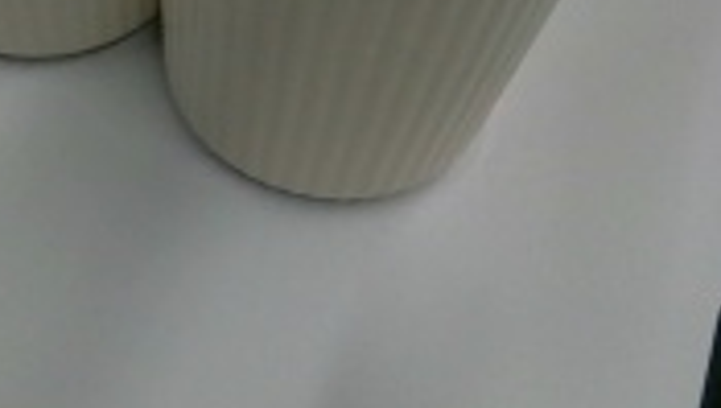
Between the spot at pixel (241, 335) and the spot at pixel (677, 138), the lens is nearest to the spot at pixel (241, 335).
Looking through the camera, the spot at pixel (430, 278) is about 0.221 m away.
As the crow flies, the spot at pixel (170, 109) to the spot at pixel (241, 335) is 0.065 m.
Of the spot at pixel (175, 385) and the spot at pixel (694, 204), the one farther from the camera is the spot at pixel (694, 204).
The distance between the camera and the spot at pixel (545, 39) comes out to 0.268 m.
Looking through the camera, the spot at pixel (170, 109) is about 0.230 m away.
